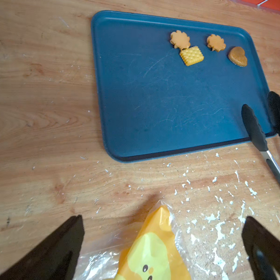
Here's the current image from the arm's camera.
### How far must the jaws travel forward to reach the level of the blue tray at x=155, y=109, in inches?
The blue tray at x=155, y=109 is 8.4 in ahead.

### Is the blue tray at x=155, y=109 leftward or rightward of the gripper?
I'd say left.

